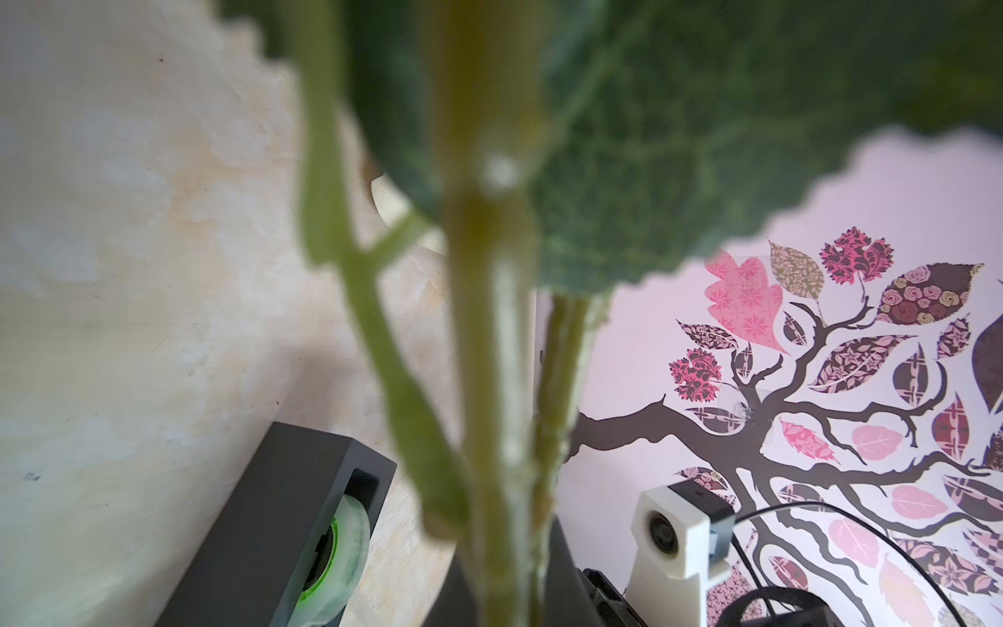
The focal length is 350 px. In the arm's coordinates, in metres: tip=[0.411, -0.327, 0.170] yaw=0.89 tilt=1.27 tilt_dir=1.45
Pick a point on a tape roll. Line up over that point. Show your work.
Tape roll: at (332, 582)
Spot straight below the gripper: (166, 439)
Error right in the image ≈ 0.029 m
Error up in the image ≈ -0.059 m
Image right, in the arm's axes = (cos(yaw), sin(yaw)) = (cos(0.89), sin(0.89)) = (0.629, 0.777)
Image up, in the arm's axes = (-sin(yaw), cos(yaw)) = (-0.777, 0.629)
Move = error right * image right + error up * image up = 0.029 * (0.629, 0.777) + (-0.059) * (-0.777, 0.629) = (0.064, -0.015) m
New position = tip + move = (0.411, -0.327) + (0.064, -0.015) = (0.475, -0.342) m
Length of the move = sqrt(0.064^2 + (-0.015)^2) = 0.066 m
Lined up before the move (within 0.02 m)? 0.066 >= 0.02, so no
